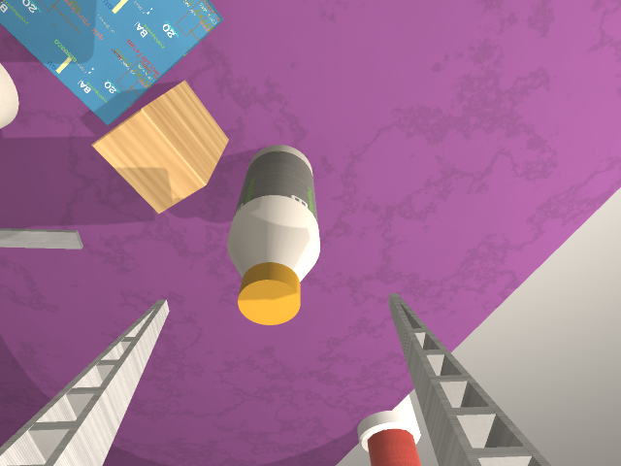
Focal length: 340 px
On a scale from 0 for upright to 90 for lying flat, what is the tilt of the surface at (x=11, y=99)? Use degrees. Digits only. 4
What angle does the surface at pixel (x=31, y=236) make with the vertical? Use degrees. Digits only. 88
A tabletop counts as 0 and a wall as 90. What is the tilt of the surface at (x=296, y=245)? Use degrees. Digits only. 64
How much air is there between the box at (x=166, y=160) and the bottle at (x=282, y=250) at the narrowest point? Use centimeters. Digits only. 2.3
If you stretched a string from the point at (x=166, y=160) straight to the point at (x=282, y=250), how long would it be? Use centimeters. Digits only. 8.4
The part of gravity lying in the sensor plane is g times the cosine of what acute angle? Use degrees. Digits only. 57
